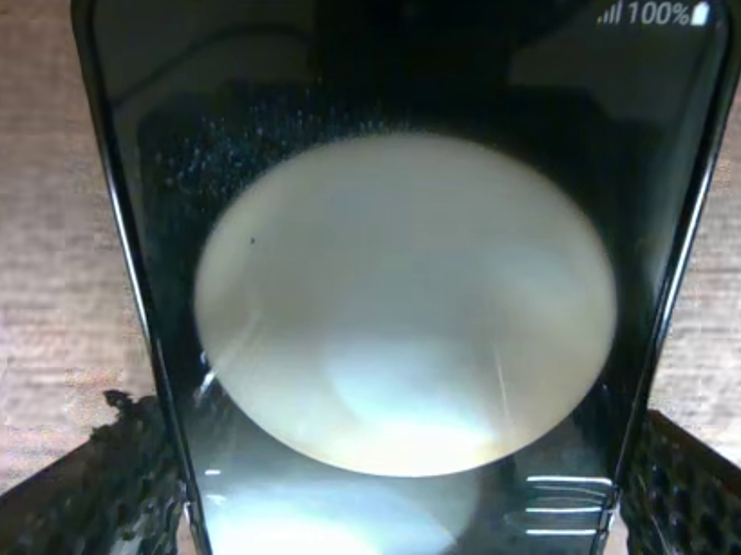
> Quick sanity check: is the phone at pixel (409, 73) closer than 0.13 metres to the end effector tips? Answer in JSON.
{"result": true}
